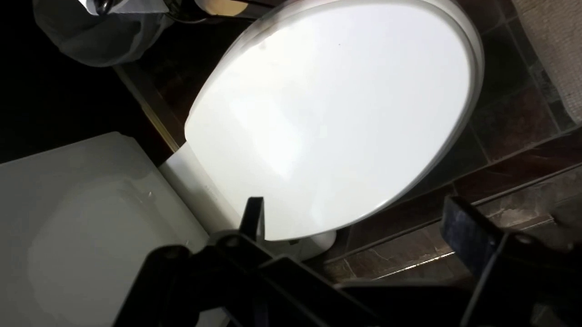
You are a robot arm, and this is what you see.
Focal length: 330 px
Which is further into the scene, the white tank at [90, 218] or the rug at [555, 45]? Answer in a sentence.
Out of the white tank at [90, 218] and the rug at [555, 45], the one further from the camera is the rug.
camera to the toilet lid at [346, 109] distance pls
Roughly is fine. Answer in a sentence.
The toilet lid at [346, 109] lies at roughly 48cm from the camera.
Please determine how far apart the white tank at [90, 218] and the rug at [555, 45] are. Roughly is fine. Answer in a sentence.
Between the white tank at [90, 218] and the rug at [555, 45], the distance is 94cm.
what depth is the spot at pixel [533, 120] at
Roughly is fine. Answer in a sentence.
From the lens, the spot at pixel [533, 120] is about 76cm away.
Can you see whether the spot at pixel [531, 48] or the spot at pixel [3, 264] is farther from the camera? Answer in a sentence.
Between the spot at pixel [531, 48] and the spot at pixel [3, 264], the more distant from the lens is the spot at pixel [531, 48].
How much further from the lens than the spot at pixel [264, 92] is the spot at pixel [458, 149]? Roughly is fine. Answer in a sentence.
Seen from the camera, the spot at pixel [458, 149] lies further off than the spot at pixel [264, 92] by about 32cm.
